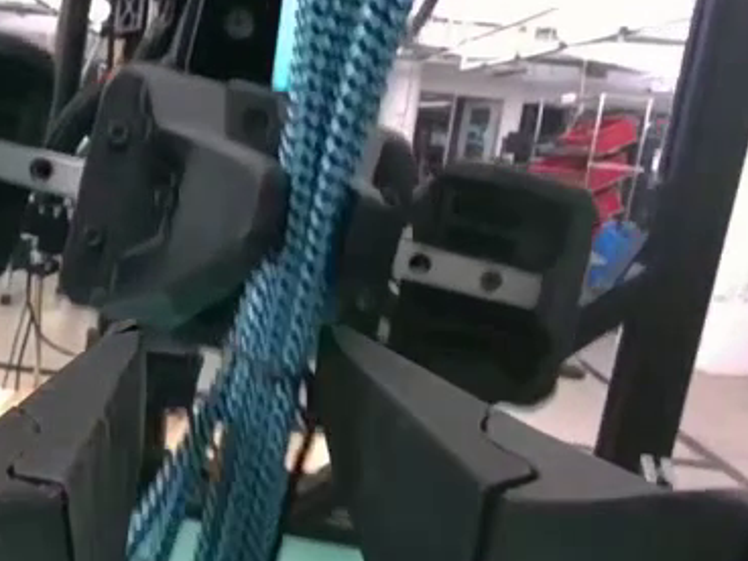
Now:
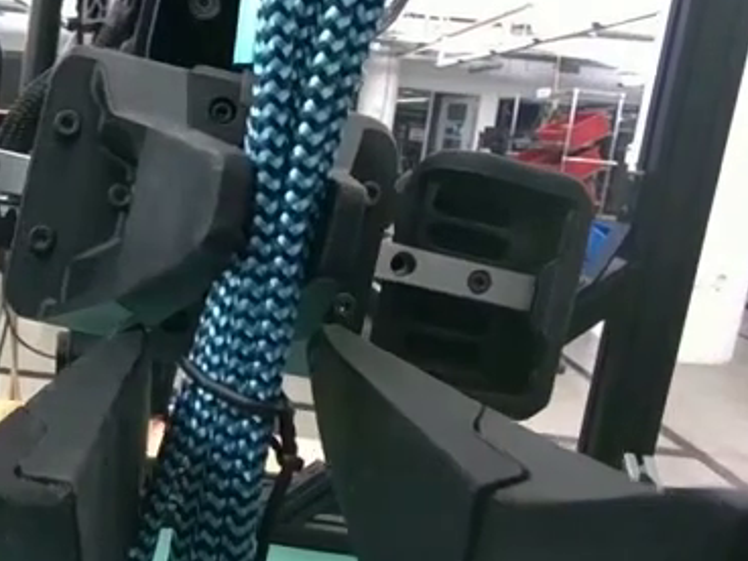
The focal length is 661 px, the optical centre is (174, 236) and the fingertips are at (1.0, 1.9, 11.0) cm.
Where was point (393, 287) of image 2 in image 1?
[409, 286]
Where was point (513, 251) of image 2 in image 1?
[522, 252]
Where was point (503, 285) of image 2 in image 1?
[512, 284]
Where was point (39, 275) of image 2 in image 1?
[91, 269]
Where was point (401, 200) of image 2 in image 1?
[419, 205]
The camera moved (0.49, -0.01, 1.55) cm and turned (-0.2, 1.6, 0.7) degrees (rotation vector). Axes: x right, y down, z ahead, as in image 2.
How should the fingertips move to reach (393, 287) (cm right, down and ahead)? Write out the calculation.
Same point in image 1: (409, 286)
Lens distortion: small
Without the rotation = (409, 286) rotated by (0.2, -1.6, -0.7) degrees = (389, 280)
Parallax in y = 280 − 287 = -7 px, too small to triangulate
Depth ≈ 16.3 cm
Right of the camera = (x − centre x) × depth / focal length = (393 − 174) × 16.3 / 661 = 5.4 cm
Down from the camera = (y − centre y) × depth / focal length = (287 − 236) × 16.3 / 661 = 1.3 cm
From the fingertips = (right, down, depth) − fingertips = (5.4, 1.3, 16.3) − (1.0, 1.9, 11.0) = (4.4, -0.6, 5.3) cm
Would closing now pinch that exact spot? no
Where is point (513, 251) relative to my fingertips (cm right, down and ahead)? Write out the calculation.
Same point in image 1: (522, 252)
Lens distortion: small, but the parallax is too slight for a reliable depth
Depth ≈ 15.8 cm
Right of the camera = (x − centre x) × depth / focal length = (513 − 174) × 15.8 / 661 = 8.1 cm
Down from the camera = (y − centre y) × depth / focal length = (251 − 236) × 15.8 / 661 = 0.4 cm
From the fingertips = (right, down, depth) − fingertips = (8.1, 0.4, 15.8) − (1.0, 1.9, 11.0) = (7.1, -1.5, 4.8) cm
Would closing now pinch that exact spot? no
